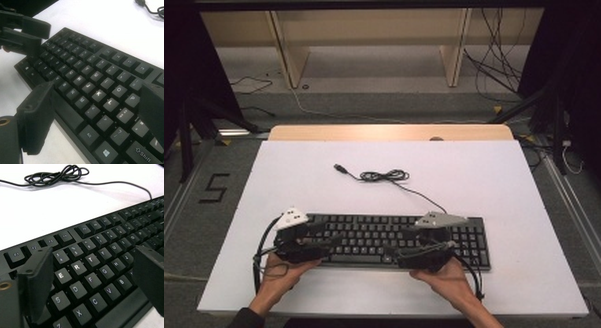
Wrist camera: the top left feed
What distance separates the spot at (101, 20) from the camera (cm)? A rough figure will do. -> Roughly 32 centimetres.
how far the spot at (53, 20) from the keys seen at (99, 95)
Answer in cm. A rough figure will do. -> Roughly 29 centimetres.
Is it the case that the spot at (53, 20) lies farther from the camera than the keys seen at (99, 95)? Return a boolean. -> True
